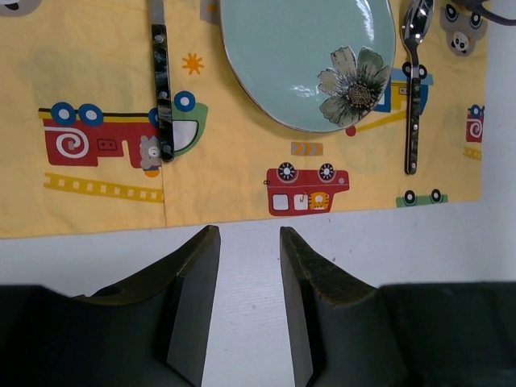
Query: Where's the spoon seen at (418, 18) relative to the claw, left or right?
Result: right
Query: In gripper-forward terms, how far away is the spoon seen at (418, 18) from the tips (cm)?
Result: 30.1
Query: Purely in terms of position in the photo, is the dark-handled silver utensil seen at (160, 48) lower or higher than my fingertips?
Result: Higher.
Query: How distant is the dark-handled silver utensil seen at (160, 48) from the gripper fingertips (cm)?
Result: 20.1
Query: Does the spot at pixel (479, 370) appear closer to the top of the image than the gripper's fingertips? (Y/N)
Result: N.
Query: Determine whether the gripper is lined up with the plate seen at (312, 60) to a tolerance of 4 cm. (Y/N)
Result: N.
